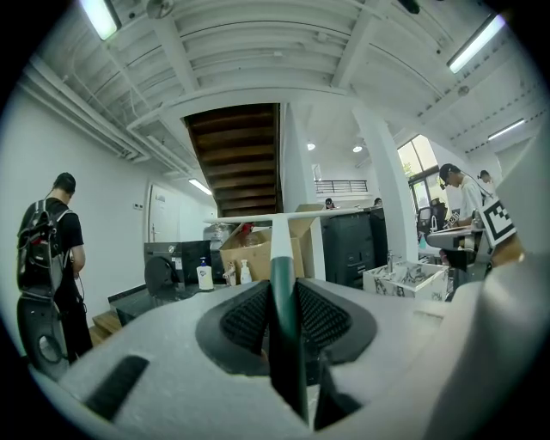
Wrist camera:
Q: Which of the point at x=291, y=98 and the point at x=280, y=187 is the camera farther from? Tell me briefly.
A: Probably the point at x=280, y=187.
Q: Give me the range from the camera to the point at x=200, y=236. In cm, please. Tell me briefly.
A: Roughly 368 centimetres.
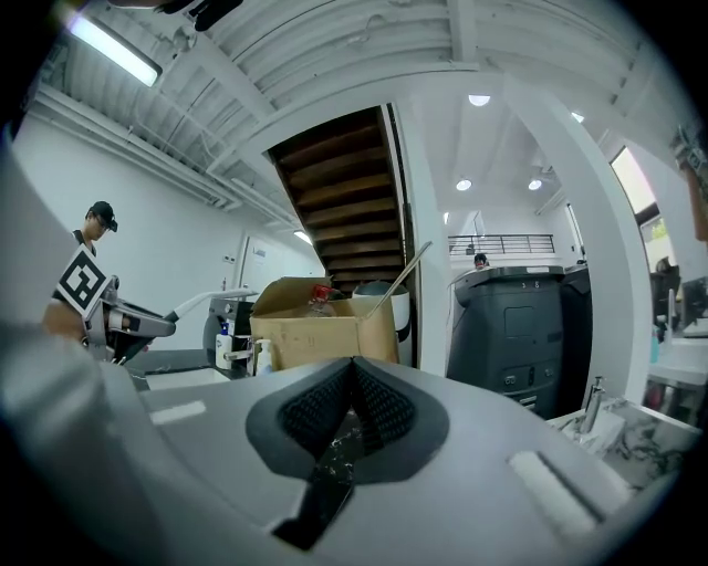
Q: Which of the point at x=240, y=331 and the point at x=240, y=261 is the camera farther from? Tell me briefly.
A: Probably the point at x=240, y=261.
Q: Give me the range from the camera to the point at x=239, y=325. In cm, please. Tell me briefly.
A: Roughly 102 centimetres.
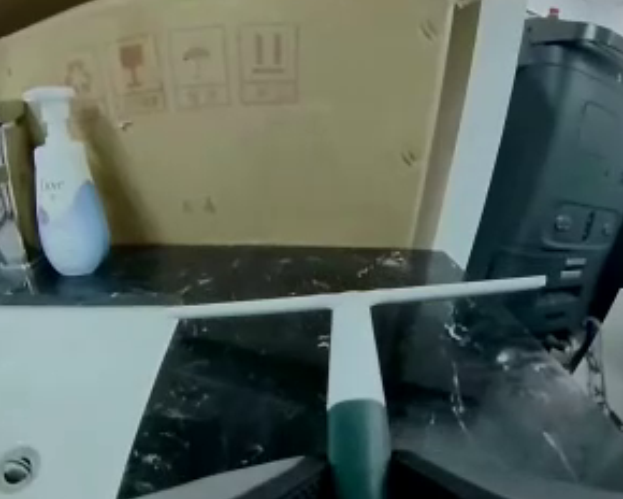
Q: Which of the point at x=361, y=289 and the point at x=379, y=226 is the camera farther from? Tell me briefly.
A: Probably the point at x=379, y=226.
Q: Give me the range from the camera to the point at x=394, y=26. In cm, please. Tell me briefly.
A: Roughly 26 centimetres.
